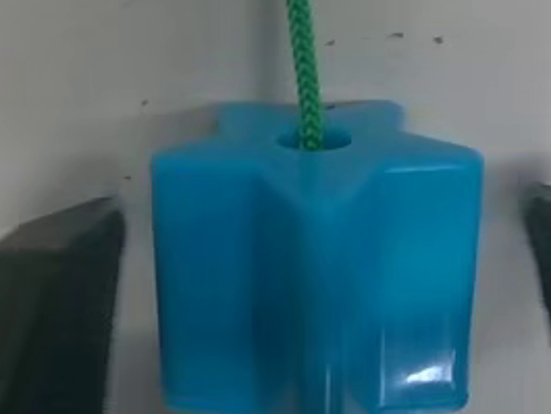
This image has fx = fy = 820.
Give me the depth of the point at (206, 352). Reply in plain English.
Maybe 9.0cm.
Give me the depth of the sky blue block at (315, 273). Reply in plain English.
Its depth is about 7.6cm.
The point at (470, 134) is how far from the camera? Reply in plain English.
Around 10.0cm.
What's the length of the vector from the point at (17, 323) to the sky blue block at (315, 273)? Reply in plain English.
The distance is about 2.7cm.
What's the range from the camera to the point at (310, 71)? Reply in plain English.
That's 9.1cm.
